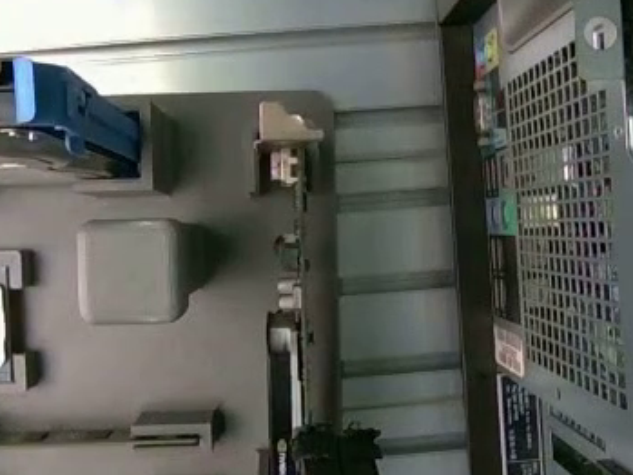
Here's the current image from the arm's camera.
Q: The surface at 465,428 vs the surface at 31,95: is the first one farther from the camera? Return JSON.
A: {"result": true}
Q: Work out how far the surface at 198,367 is from the camera's viewpoint. Give it in mm. Return JSON.
A: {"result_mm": 336}
Q: Camera distance of the surface at 176,412 in mm? Return JSON.
A: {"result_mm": 332}
